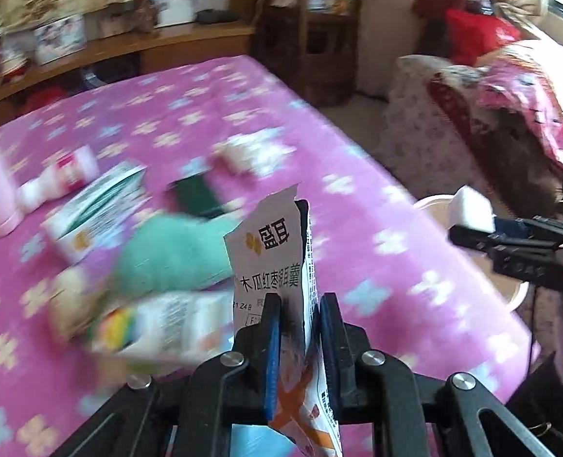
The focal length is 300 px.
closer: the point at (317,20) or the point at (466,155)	The point at (466,155).
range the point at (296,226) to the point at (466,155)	82 centimeters.
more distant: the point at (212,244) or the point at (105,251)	The point at (105,251).
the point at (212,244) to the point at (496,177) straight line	73 centimeters.
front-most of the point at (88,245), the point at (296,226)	The point at (296,226).
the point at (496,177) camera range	61 centimeters.
